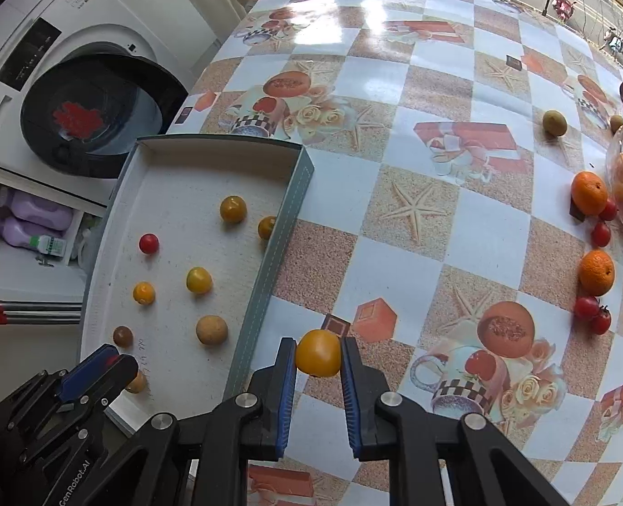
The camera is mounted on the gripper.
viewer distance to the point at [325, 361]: 104 mm.
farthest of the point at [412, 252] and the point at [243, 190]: The point at [243, 190].
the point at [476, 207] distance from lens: 186 mm.
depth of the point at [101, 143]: 628 mm.
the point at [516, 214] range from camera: 176 mm.
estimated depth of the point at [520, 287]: 166 mm.
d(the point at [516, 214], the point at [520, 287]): 58 mm.
